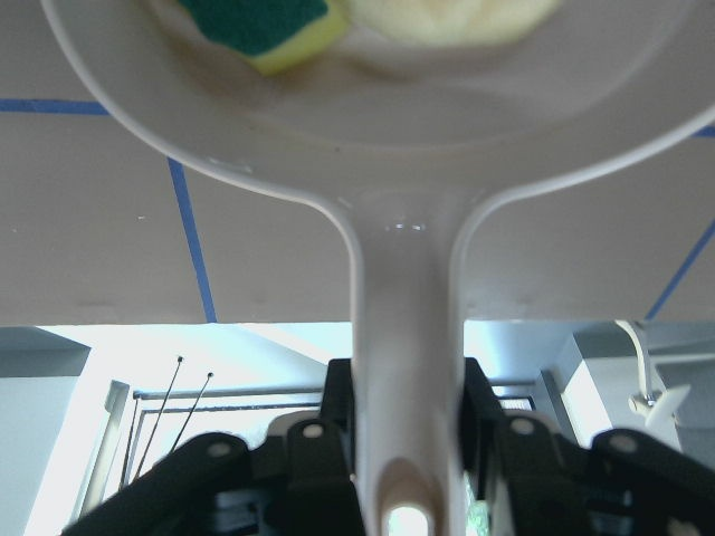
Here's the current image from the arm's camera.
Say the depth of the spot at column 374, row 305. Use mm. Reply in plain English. The distance from the camera to the spot at column 374, row 305 comes out to 136 millimetres.
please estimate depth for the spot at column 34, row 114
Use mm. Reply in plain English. The camera sees the spot at column 34, row 114 at a depth of 362 millimetres.
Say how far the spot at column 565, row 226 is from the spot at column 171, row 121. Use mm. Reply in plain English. The direct distance between the spot at column 565, row 226 and the spot at column 171, row 121 works out to 413 millimetres.
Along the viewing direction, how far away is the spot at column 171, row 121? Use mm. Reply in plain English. Along the camera's viewing axis, the spot at column 171, row 121 is 151 millimetres out.
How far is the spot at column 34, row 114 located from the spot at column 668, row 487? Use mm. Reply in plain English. Between the spot at column 34, row 114 and the spot at column 668, row 487, the distance is 420 millimetres.
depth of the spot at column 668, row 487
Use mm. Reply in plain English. Relative to the camera, the spot at column 668, row 487 sits at a depth of 91 millimetres.
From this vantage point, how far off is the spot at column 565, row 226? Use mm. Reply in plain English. The camera is separated from the spot at column 565, row 226 by 483 millimetres.
